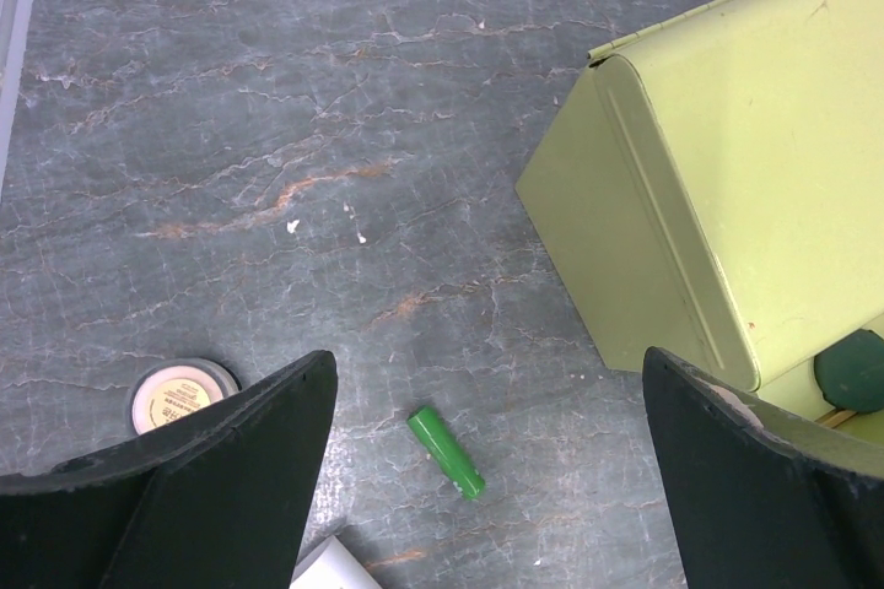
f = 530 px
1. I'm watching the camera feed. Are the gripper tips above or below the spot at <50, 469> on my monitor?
above
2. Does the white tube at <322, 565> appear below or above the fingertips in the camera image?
below
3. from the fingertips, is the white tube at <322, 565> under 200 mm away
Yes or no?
no
